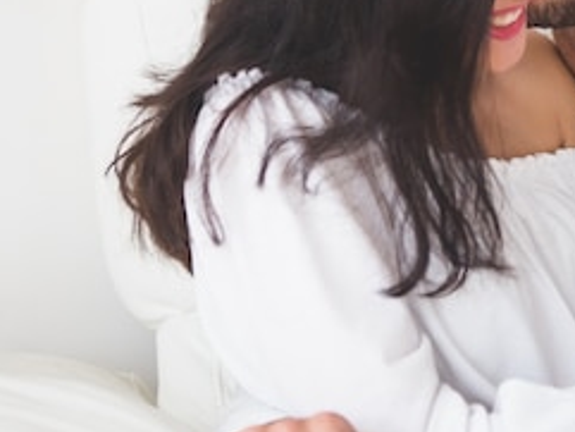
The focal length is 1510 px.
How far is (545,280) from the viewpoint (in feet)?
3.62

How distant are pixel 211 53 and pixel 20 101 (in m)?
0.55

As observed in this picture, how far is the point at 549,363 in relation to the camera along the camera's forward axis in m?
1.08

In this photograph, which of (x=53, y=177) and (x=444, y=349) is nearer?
(x=444, y=349)

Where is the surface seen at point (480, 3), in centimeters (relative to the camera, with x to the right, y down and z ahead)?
(13, -14, 98)

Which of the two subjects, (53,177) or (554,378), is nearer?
(554,378)

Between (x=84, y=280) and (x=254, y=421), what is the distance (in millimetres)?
633

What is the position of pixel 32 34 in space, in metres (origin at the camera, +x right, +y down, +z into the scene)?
(-0.26, -0.19, 1.58)

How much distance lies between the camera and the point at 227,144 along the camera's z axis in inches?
39.8

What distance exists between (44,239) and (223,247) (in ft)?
2.13

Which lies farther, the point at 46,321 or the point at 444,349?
the point at 46,321

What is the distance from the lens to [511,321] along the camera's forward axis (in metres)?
1.06

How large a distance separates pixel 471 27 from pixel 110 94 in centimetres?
51

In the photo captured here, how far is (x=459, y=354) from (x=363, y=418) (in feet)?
0.41

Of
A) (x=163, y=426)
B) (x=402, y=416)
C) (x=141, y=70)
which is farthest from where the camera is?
(x=141, y=70)

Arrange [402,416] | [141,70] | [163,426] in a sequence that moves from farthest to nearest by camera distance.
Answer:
[141,70]
[163,426]
[402,416]

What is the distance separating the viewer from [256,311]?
973 mm

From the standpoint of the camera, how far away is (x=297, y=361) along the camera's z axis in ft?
3.14

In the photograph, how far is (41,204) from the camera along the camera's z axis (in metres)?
1.61

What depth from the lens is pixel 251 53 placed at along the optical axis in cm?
106

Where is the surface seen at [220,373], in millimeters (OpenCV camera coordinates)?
(-58, 139, 1367)

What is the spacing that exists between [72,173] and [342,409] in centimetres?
73

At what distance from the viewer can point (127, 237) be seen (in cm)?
141
